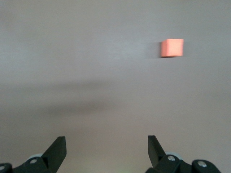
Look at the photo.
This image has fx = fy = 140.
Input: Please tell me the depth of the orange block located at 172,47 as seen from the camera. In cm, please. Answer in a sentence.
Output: The camera is separated from the orange block located at 172,47 by 54.6 centimeters.
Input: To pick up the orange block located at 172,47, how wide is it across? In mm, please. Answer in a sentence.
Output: To fit around the orange block located at 172,47, the fingers should spread 86 millimeters.
